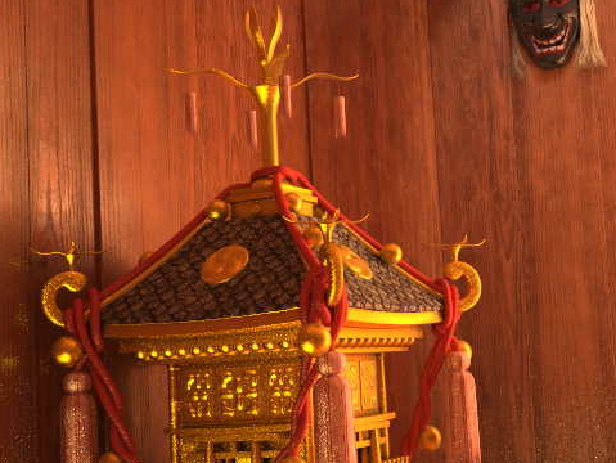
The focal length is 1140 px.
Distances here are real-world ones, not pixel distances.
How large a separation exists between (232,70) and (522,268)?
125 cm

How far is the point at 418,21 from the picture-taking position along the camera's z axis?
3611 mm

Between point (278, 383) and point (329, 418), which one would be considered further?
point (278, 383)

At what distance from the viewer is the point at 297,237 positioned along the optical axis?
6.28 feet

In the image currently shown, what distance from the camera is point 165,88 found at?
2.42 metres

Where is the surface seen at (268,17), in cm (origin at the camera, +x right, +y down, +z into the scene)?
(-9, -52, 281)

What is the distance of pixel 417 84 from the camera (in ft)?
11.7

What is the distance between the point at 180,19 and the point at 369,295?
34.2 inches

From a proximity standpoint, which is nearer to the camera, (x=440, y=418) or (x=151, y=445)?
(x=151, y=445)

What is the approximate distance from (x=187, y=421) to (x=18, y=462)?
28 cm

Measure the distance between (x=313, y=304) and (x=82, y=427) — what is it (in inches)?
19.3

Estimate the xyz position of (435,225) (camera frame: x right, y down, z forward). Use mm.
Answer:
(401, -19, 3559)

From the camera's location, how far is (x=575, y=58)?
342 cm

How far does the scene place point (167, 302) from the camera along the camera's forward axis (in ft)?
6.44

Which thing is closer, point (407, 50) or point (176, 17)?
point (176, 17)

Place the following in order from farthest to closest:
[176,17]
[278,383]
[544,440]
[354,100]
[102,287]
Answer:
[544,440], [354,100], [176,17], [102,287], [278,383]

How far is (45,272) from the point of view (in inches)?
81.0

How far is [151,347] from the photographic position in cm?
200

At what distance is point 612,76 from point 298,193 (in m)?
1.61

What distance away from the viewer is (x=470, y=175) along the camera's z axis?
3563 millimetres

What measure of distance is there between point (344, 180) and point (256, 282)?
1.19 metres

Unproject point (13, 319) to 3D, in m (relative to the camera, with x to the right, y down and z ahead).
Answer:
(-0.49, 0.15, 1.98)

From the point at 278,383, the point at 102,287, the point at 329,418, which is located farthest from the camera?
the point at 102,287
